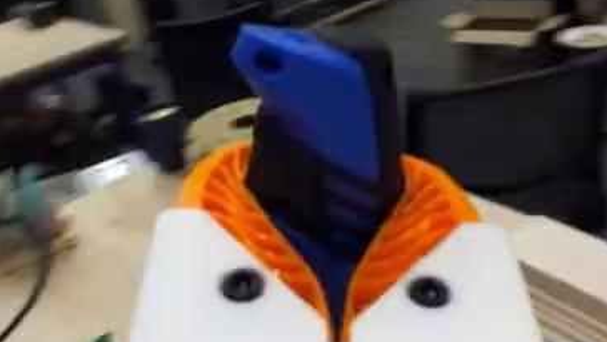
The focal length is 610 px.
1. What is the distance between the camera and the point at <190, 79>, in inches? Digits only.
85.2
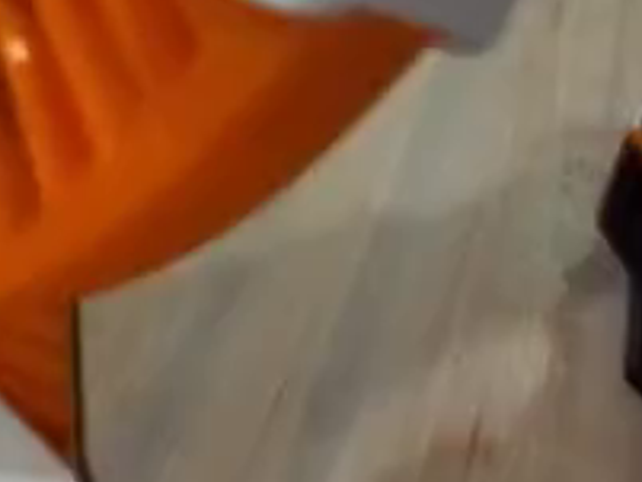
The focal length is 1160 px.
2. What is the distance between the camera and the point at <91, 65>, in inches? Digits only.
4.8
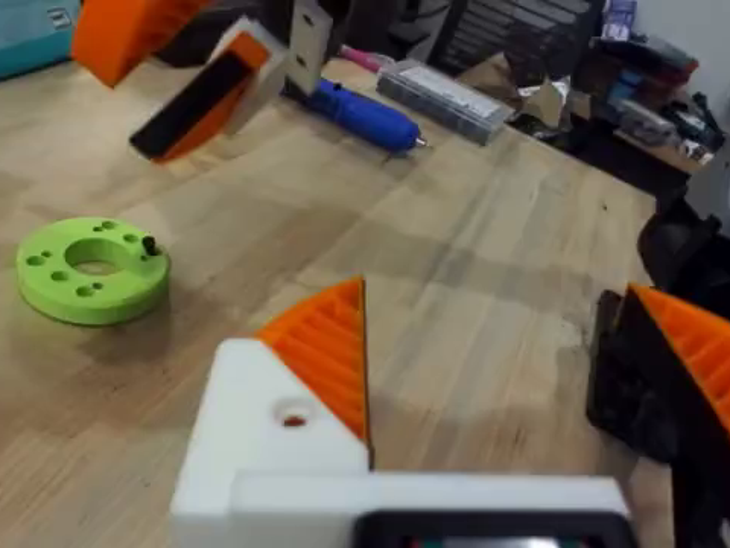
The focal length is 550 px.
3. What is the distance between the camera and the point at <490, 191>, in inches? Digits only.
27.2
